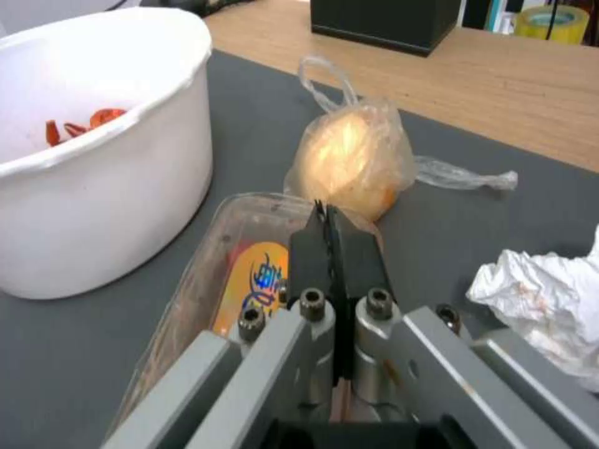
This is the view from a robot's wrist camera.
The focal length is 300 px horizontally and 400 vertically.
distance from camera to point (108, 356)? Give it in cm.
~18.6 centimetres.

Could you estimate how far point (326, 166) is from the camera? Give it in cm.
~20.9 centimetres.

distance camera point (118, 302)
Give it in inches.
~8.2 inches.

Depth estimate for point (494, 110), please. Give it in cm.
~32.8 centimetres.

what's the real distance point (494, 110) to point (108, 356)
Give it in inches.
~15.3 inches.

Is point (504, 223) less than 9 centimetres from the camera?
No.

